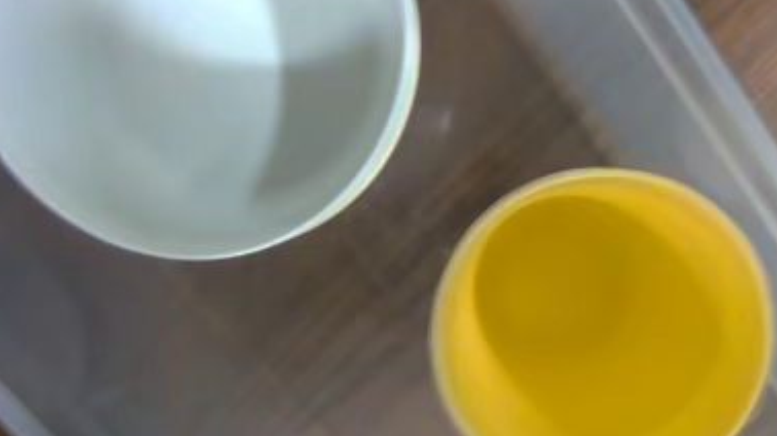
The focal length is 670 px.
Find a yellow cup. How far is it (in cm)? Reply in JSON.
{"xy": [580, 286], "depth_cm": 24.6}
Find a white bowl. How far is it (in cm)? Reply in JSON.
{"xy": [188, 77], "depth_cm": 21.4}
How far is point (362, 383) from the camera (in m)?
0.267
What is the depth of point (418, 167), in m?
0.248
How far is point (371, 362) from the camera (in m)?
0.265
